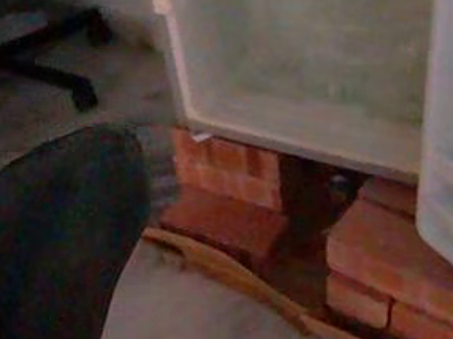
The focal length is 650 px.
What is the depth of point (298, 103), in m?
1.000
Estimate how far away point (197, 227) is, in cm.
105.2
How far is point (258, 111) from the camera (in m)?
0.997
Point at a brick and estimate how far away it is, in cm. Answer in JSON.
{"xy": [350, 300], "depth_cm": 88.8}
